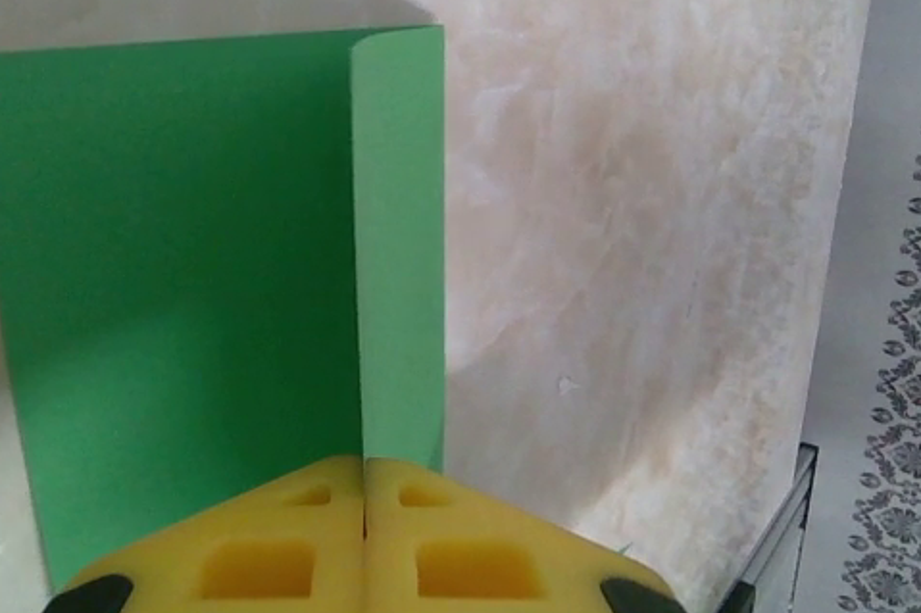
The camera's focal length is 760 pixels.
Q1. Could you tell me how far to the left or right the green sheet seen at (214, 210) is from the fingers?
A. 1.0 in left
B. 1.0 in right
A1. A

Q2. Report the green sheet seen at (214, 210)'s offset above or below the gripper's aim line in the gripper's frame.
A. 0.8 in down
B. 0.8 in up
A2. B

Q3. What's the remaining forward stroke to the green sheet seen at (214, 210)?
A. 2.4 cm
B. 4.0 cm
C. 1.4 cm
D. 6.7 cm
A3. B

